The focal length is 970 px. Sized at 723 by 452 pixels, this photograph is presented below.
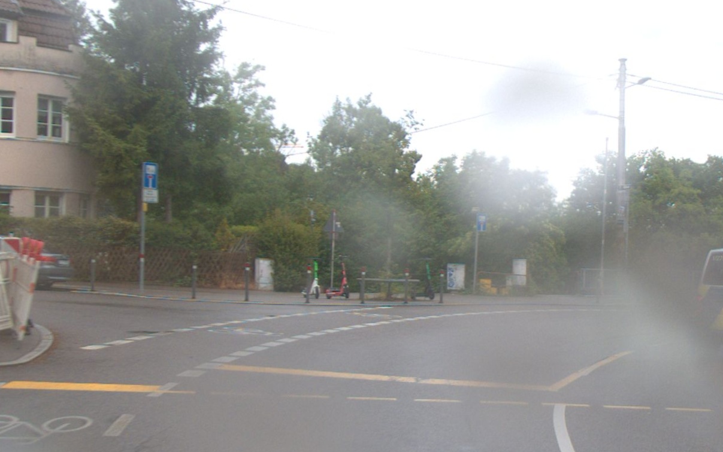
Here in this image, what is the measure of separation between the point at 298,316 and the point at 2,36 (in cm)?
2480

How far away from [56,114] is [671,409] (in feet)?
94.1

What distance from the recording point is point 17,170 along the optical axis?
111ft

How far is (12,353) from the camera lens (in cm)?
1268

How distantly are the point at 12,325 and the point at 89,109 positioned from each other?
20.6 metres

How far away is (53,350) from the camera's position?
13.4 meters

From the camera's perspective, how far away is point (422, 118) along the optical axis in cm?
2992

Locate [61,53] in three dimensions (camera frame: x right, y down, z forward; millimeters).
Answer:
(-10292, -5646, 34695)

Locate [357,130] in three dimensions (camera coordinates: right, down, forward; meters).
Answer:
(-0.16, -4.80, 51.67)

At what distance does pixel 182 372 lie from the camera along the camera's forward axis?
11.9 meters

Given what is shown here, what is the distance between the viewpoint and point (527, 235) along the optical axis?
1553 inches

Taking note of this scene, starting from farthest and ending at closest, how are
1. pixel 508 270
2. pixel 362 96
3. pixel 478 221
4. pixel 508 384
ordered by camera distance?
pixel 362 96 → pixel 508 270 → pixel 478 221 → pixel 508 384

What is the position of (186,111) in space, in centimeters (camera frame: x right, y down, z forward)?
(-602, -377, 3439)

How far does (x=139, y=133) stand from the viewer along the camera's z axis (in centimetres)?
3299

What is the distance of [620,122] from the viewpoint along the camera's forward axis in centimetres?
3996

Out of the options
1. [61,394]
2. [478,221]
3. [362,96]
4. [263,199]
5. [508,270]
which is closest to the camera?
[61,394]

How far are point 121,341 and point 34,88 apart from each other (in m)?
21.7

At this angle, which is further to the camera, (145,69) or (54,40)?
(54,40)

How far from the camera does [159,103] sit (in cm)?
3380

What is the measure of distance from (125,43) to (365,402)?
2649 centimetres

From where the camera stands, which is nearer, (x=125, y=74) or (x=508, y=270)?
(x=125, y=74)

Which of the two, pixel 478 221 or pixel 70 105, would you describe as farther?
pixel 478 221

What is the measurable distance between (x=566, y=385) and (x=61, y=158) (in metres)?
26.4
